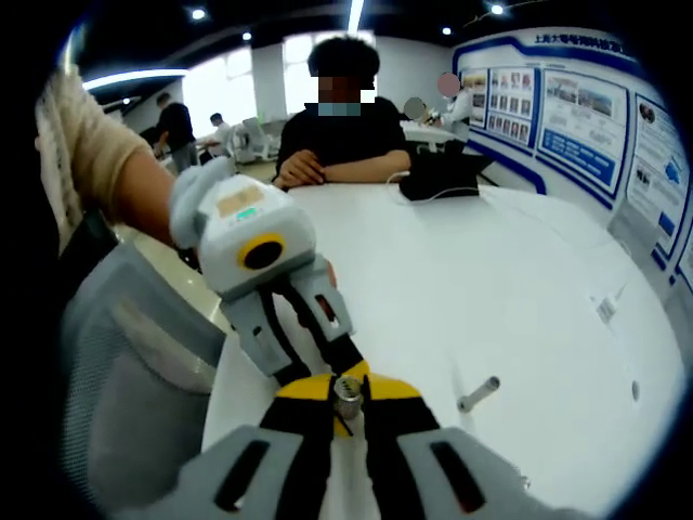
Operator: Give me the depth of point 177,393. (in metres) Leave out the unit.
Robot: 0.177
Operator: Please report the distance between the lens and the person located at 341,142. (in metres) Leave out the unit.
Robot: 0.628
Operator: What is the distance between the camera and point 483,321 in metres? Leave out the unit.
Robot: 0.239
